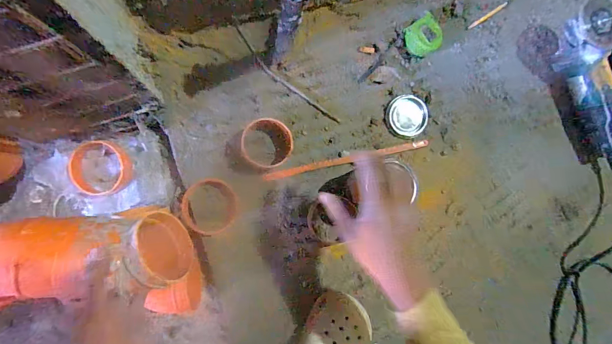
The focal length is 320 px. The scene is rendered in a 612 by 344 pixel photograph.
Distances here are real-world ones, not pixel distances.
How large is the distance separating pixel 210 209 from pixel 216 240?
0.179ft

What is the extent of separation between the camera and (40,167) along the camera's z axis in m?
0.53

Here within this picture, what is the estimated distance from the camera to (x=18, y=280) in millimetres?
320

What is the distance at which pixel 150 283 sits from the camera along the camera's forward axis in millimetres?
353

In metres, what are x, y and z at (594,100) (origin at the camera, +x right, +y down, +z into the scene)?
(0.534, -0.133, 0.609)

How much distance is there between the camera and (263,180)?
56.4 cm

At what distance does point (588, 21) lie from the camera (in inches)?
23.23

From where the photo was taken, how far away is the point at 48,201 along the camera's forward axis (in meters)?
0.54

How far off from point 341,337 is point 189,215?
1.041 ft

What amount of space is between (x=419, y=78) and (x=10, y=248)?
2.089 feet

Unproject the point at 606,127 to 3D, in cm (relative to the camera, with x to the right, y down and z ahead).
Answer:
(55.7, -8.3, 60.9)

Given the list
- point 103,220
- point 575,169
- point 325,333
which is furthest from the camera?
point 575,169

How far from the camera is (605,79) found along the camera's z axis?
1.952ft

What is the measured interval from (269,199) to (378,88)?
288 mm

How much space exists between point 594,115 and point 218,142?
0.70 metres

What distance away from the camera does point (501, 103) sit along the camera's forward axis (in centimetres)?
65.2

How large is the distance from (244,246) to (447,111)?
45.2 cm

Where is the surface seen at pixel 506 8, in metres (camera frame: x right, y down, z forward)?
(0.405, -0.332, 0.661)

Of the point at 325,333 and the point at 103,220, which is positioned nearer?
the point at 103,220

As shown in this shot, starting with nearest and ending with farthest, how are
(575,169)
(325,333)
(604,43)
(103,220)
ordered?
(103,220)
(325,333)
(604,43)
(575,169)

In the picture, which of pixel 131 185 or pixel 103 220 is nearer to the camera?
pixel 103 220

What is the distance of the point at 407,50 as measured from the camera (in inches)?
24.10

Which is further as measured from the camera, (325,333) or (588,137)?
(588,137)
